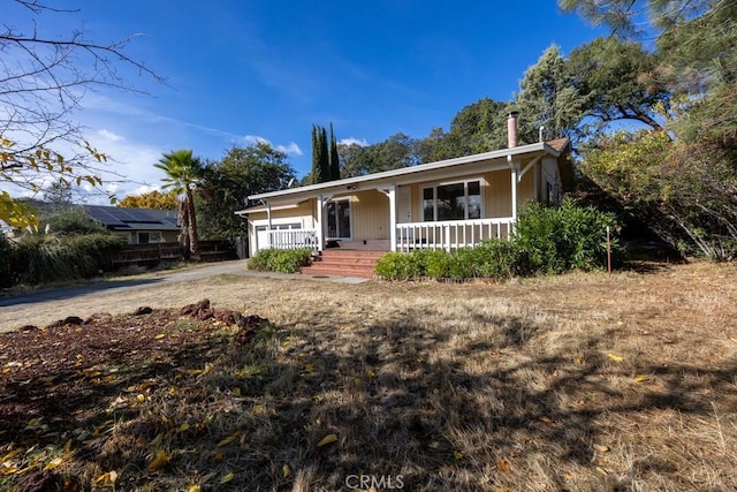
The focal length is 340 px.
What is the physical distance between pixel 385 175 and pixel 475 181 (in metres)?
2.81

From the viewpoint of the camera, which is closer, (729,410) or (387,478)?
(387,478)

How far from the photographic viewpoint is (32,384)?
271 cm

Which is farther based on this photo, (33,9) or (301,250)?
(301,250)

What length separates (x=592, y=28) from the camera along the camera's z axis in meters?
5.10

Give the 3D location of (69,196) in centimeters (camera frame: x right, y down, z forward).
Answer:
(-210, -35, 239)

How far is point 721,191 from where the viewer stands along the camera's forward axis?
6867mm

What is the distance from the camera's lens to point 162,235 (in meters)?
25.4

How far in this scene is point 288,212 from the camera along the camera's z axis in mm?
16812

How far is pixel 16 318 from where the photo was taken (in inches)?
256

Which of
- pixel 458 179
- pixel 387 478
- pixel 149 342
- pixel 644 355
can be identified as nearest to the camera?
pixel 387 478

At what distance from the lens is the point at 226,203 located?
23969 mm

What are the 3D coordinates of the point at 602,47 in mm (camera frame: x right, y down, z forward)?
(3905, -3301, 5660)

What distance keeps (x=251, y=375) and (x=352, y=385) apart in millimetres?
883

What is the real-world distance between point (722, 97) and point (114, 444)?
681 centimetres

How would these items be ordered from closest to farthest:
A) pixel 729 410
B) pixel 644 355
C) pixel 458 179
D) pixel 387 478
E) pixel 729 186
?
pixel 387 478
pixel 729 410
pixel 644 355
pixel 729 186
pixel 458 179

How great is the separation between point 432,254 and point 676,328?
16.5 feet

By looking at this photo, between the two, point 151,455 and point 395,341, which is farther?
point 395,341

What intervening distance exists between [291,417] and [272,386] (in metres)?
0.47

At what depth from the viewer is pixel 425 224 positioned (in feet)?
30.3

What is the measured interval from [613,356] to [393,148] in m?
40.4

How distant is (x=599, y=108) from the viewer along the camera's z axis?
70.8 ft

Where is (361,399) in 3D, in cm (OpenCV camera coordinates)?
(-5, 110, 244)
